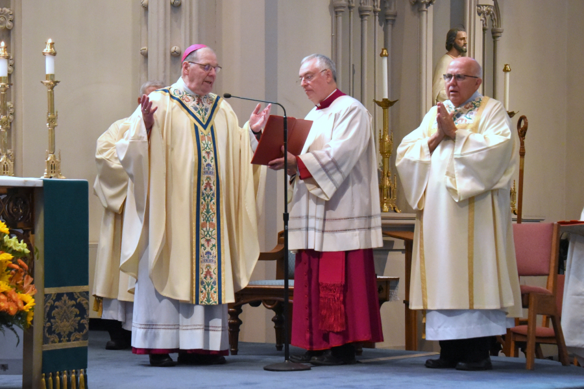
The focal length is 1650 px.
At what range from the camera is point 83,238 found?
297 inches

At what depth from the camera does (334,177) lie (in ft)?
30.9

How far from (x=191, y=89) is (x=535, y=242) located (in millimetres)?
2579

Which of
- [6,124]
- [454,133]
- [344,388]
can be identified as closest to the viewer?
[344,388]

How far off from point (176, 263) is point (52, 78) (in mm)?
1602

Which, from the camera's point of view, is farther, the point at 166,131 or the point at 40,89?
the point at 40,89

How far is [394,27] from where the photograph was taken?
52.6 feet

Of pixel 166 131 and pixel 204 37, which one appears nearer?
pixel 166 131

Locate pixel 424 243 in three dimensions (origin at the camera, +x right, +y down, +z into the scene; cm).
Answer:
(76, 28, 940)

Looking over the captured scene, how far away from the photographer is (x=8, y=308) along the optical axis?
21.3 ft

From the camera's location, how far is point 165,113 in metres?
9.61

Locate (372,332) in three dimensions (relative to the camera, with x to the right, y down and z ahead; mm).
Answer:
(466, 801, 9594)

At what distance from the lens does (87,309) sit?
299 inches

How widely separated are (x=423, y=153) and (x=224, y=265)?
1.32 m

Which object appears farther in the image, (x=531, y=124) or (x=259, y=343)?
(x=531, y=124)

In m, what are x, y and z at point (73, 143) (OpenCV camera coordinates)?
(-1.90, -0.44, 14.34)

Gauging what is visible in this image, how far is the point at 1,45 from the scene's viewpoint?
10.1m

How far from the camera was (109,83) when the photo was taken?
1437cm

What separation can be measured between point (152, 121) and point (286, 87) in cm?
506

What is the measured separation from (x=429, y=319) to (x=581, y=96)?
9.74 metres

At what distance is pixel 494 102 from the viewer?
952 cm

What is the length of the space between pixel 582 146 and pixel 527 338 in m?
8.11

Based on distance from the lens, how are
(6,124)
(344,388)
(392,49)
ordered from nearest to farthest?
(344,388) → (6,124) → (392,49)
